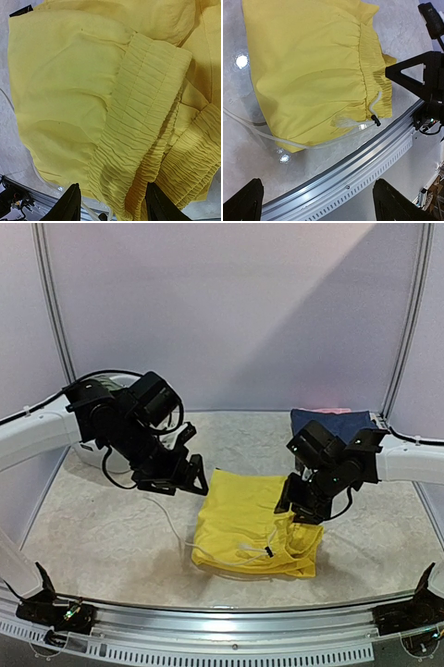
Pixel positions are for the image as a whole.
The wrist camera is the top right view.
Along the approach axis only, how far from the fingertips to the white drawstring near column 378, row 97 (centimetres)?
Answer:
17.7 centimetres
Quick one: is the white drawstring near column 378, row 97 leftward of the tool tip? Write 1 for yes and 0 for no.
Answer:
0
